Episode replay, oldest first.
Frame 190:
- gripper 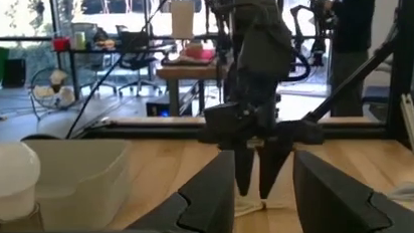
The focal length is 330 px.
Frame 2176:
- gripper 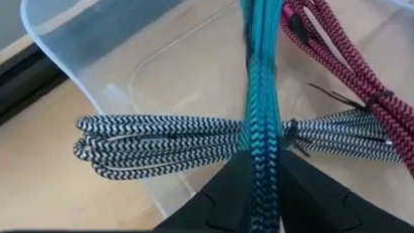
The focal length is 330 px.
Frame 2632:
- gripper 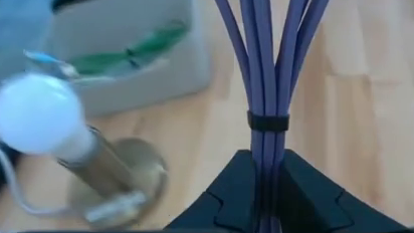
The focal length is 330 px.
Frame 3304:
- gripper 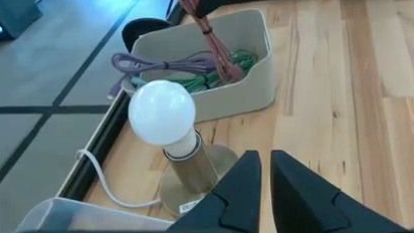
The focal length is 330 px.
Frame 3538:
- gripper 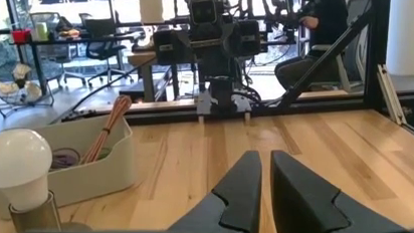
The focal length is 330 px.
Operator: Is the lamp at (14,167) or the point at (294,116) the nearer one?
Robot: The closer one is the lamp at (14,167).
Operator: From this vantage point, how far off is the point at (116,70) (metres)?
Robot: Close to 3.768 m.
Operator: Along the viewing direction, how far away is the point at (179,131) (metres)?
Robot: Looks like 0.709 m.
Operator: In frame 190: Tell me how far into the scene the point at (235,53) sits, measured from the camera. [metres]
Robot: Looks like 0.382 m.
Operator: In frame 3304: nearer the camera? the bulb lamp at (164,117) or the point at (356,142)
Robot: The bulb lamp at (164,117) sits closer.
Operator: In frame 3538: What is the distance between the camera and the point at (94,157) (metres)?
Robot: Close to 0.523 m.
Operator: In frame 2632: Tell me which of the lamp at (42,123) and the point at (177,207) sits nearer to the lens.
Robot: The closer one is the lamp at (42,123).
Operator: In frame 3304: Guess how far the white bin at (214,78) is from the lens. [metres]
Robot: Maybe 0.471 m.
